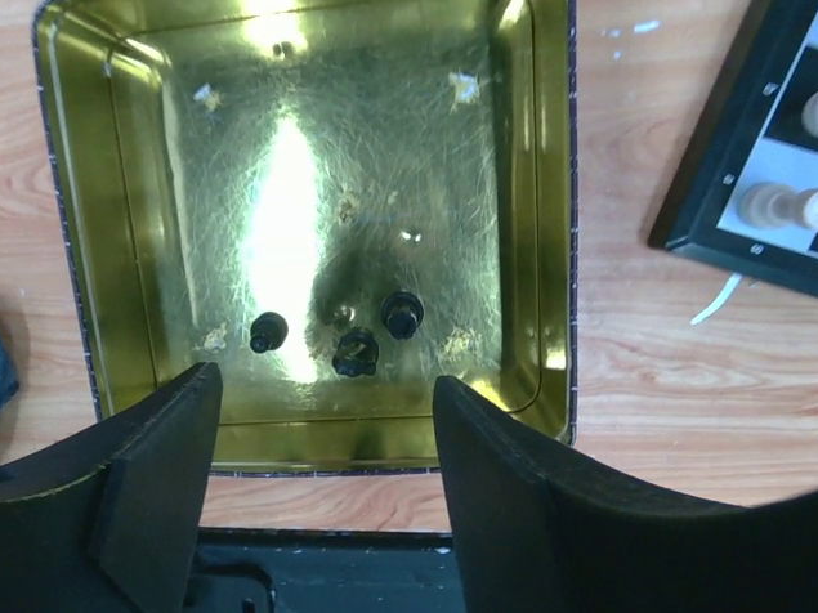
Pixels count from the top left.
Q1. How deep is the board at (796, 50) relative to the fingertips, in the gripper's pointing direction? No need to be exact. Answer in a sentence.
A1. The forward distance from the fingertips along the gripper's axis to the board is 11 centimetres.

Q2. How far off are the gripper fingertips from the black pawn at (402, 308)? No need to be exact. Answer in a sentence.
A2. The gap from the gripper tips to the black pawn at (402, 308) is around 9 centimetres.

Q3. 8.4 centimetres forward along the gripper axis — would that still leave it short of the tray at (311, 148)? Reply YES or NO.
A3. YES

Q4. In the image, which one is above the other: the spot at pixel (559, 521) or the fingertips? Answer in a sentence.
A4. In the image, the fingertips are above the spot at pixel (559, 521).

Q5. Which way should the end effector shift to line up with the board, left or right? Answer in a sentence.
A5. To reach the board, the hand has to go right.

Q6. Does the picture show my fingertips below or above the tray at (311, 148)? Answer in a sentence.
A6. In the picture, the fingertips are below the tray at (311, 148).

